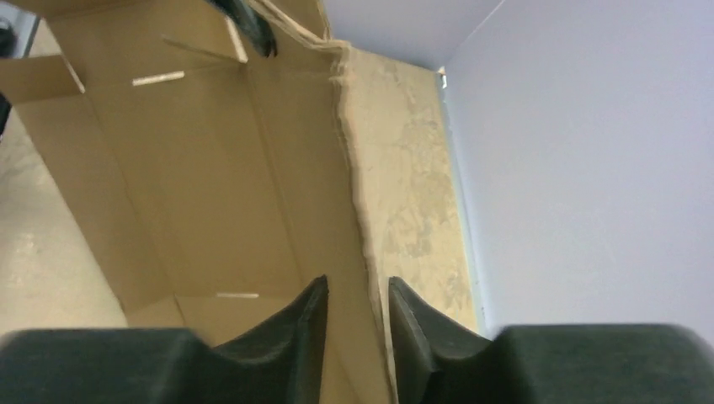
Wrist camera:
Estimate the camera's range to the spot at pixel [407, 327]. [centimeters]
8.8
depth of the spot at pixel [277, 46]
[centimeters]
17.8
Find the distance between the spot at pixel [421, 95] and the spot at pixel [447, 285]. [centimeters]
41.5
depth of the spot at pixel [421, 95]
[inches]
31.7
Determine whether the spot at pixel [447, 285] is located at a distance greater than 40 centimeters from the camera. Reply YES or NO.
YES
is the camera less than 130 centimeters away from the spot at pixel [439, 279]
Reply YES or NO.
YES
